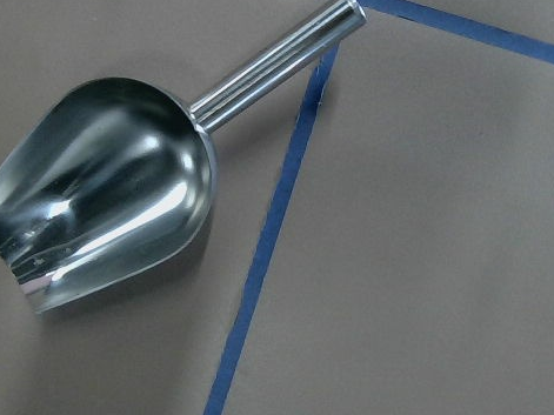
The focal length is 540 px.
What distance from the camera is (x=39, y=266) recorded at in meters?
0.296

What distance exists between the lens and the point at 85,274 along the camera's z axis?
29.3 centimetres

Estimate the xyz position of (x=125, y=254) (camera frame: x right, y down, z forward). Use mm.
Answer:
(-81, 25, 290)

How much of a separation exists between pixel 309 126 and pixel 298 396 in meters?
0.154

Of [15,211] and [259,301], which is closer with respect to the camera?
[15,211]

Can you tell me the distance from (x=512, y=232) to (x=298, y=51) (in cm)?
15.9

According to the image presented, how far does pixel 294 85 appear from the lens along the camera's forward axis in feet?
0.995

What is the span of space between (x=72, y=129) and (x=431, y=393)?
24.4cm

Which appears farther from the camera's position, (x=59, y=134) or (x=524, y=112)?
(x=524, y=112)

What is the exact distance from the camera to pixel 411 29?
0.300 m

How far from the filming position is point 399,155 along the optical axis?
306 mm

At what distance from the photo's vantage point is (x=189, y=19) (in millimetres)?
301

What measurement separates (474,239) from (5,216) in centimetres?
25.6

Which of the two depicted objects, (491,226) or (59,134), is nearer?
(59,134)

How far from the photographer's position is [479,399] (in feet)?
1.038

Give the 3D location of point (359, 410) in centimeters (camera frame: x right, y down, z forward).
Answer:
(4.7, 11.6, 31.8)

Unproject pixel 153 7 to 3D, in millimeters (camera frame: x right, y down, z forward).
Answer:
(-70, -113, 300)

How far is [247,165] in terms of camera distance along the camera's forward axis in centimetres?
30.7

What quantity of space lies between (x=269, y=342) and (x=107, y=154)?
0.139m

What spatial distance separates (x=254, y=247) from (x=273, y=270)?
0.017m

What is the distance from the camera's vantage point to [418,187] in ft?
1.008
